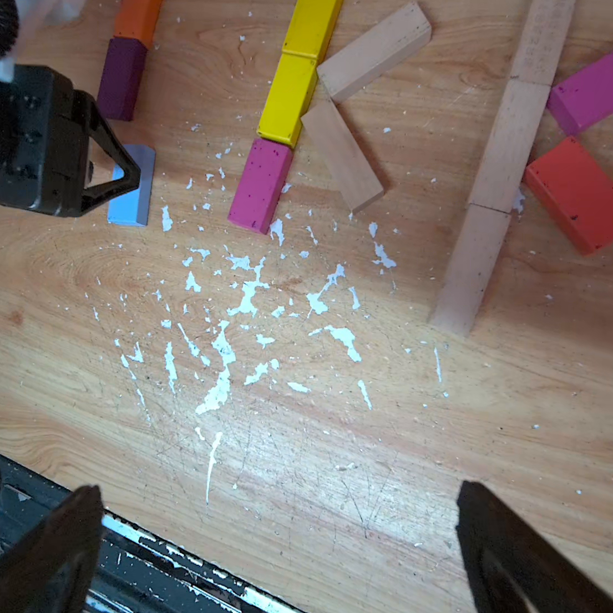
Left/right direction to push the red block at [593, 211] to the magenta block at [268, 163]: left.
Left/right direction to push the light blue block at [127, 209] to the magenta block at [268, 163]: right.
